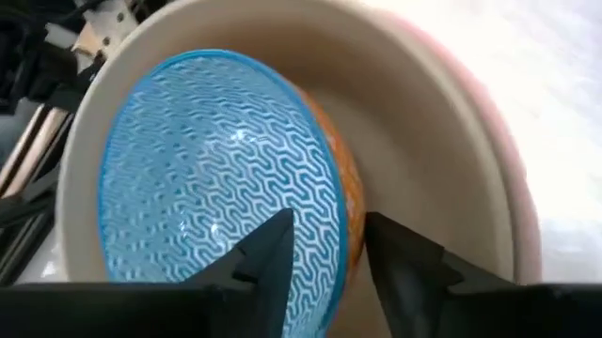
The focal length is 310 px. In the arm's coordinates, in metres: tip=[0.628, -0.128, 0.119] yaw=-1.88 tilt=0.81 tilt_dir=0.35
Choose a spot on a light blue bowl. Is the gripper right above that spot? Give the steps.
Light blue bowl: at (218, 159)
Spot straight below the gripper: (397, 232)
Offset right in the image ≈ -0.043 m
Offset up in the image ≈ 0.026 m
Image right, in the arm's axes = (cos(yaw), sin(yaw)) = (cos(-1.88), sin(-1.88)) = (-0.304, -0.953)
Image up, in the arm's axes = (-sin(yaw), cos(yaw)) = (0.953, -0.304)
Move = offset right × image right + offset up × image up = -0.043 × (-0.304, -0.953) + 0.026 × (0.953, -0.304) = (0.038, 0.033) m
Goal = tip + move = (0.628, -0.128) + (0.038, 0.033) = (0.666, -0.095) m
Distance to move = √(0.038² + 0.033²) = 0.050 m
Lined up (within 0.02 m)? 0.050 ≥ 0.02, so no
